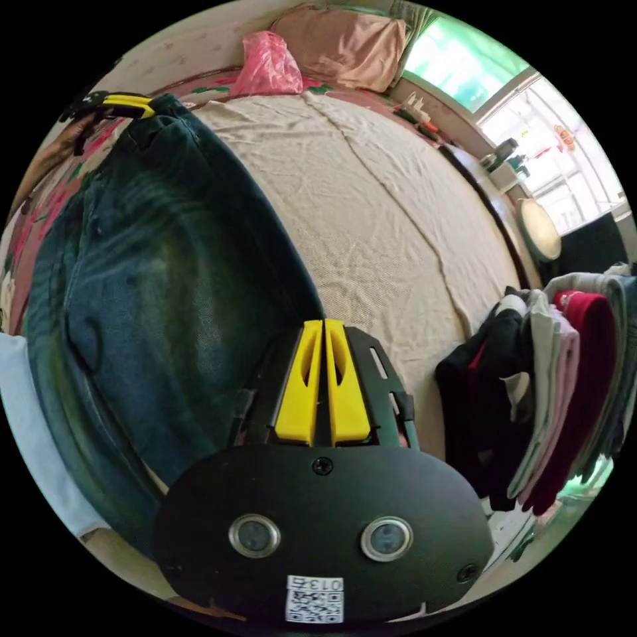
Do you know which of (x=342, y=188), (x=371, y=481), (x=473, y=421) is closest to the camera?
(x=371, y=481)

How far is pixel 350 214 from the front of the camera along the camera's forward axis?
0.256 metres

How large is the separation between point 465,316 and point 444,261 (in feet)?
0.381

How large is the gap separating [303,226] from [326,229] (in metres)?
0.033

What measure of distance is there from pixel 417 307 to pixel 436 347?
0.076 m

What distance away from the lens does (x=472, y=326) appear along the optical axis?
300 millimetres

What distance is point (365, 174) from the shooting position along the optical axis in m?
0.282

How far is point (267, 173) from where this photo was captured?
223 mm

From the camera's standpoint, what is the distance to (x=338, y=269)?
235mm

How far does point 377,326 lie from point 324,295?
0.282 feet

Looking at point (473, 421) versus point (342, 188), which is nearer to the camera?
point (473, 421)

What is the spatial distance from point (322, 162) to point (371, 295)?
0.259 metres

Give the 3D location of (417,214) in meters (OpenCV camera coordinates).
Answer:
(0.195, -0.217, 0.304)

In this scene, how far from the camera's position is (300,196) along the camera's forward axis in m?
0.234

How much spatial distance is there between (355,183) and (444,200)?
276 millimetres

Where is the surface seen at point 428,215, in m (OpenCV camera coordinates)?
(0.229, -0.229, 0.315)

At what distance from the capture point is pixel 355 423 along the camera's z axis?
6.2 centimetres

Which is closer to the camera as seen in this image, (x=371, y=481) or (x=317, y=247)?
(x=371, y=481)

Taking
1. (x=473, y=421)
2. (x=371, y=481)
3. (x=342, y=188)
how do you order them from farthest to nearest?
(x=342, y=188), (x=473, y=421), (x=371, y=481)

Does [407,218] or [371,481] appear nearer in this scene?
[371,481]

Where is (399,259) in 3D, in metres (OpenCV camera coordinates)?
(0.127, -0.102, 0.272)

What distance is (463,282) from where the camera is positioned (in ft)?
1.031

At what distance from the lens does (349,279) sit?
0.239 meters
